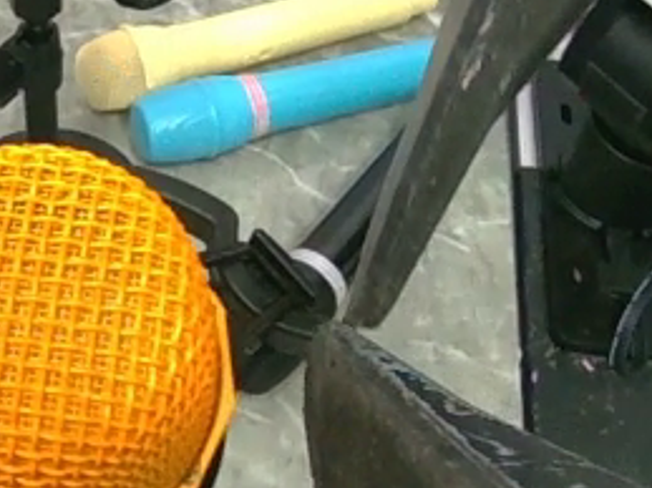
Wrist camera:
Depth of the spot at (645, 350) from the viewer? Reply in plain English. Around 59.0 cm.
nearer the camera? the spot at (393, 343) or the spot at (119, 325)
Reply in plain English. The nearer one is the spot at (119, 325).
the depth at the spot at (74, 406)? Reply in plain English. The depth is 11.1 cm.
